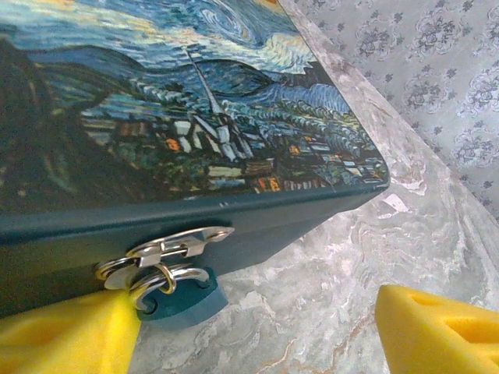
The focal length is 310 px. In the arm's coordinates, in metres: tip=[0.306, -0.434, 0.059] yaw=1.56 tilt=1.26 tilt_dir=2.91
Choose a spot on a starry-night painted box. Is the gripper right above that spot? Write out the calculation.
Starry-night painted box: pixel (194, 117)
Where the gripper would land: (201, 335)
Gap right in the picture ~ -0.040 m
Gap up in the picture ~ 0.025 m
Picture right, in the arm's axes = (cos(yaw), sin(yaw)) = (cos(1.56), sin(1.56)) = (0.011, 1.000)
Picture up, in the arm's axes = (-sin(yaw), cos(yaw)) = (-1.000, 0.011)
Move = gap right * picture right + gap up * picture up = -0.040 * (0.011, 1.000) + 0.025 * (-1.000, 0.011) = (-0.025, -0.040) m
Target = tip + move = (0.306, -0.434) + (-0.025, -0.040) = (0.281, -0.474) m
Length of the move = sqrt((-0.025)**2 + (-0.040)**2) = 0.047 m
Lined up (within 0.02 m)? 0.047 >= 0.02, so no
